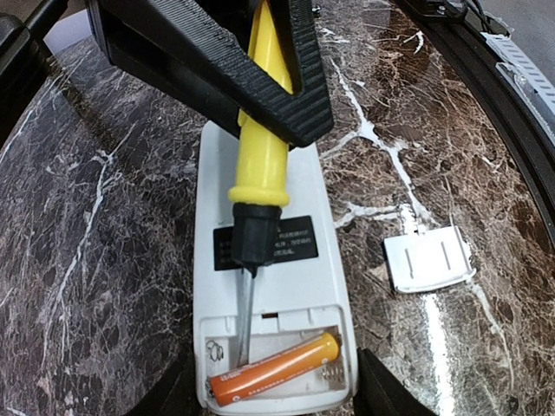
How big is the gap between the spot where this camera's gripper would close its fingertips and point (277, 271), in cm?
3.4

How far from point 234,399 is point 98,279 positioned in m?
0.15

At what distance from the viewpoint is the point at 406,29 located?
0.27 meters

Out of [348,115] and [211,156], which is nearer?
[211,156]

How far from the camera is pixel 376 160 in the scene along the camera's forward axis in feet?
0.62

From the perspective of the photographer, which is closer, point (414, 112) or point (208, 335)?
point (208, 335)

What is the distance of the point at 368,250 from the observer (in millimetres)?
161

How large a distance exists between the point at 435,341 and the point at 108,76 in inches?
17.00

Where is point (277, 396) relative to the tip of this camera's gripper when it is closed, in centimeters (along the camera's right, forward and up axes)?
(0.0, -0.9, -0.6)

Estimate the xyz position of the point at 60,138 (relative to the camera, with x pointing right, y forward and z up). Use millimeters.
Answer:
(-243, 279, 82)

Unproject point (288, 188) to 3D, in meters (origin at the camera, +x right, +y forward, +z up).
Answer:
(0.007, 0.116, 0.008)

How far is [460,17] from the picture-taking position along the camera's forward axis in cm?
26.3

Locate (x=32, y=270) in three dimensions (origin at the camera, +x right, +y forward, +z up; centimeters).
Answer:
(-20.3, 19.4, -5.3)

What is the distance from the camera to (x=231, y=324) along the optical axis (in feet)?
0.30

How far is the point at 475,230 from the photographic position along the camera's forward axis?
0.15 m

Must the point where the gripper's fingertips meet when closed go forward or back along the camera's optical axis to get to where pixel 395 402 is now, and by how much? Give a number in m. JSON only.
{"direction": "back", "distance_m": 0.034}

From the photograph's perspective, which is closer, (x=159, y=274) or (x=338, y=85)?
(x=159, y=274)

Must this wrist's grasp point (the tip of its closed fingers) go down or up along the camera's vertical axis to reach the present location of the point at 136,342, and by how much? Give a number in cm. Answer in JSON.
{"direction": "down", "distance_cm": 2.6}

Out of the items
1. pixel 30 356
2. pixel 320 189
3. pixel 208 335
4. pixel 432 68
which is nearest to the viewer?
pixel 208 335

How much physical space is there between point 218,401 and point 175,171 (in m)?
0.17

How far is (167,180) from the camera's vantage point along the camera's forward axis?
21.2cm

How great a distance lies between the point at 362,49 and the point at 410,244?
0.669 ft

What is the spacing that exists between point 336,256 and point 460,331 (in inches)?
3.82

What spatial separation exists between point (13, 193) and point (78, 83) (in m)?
0.19

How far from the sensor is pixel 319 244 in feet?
0.34

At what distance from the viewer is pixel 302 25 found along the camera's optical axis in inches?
3.11

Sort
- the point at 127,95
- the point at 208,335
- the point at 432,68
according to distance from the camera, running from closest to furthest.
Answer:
1. the point at 208,335
2. the point at 432,68
3. the point at 127,95
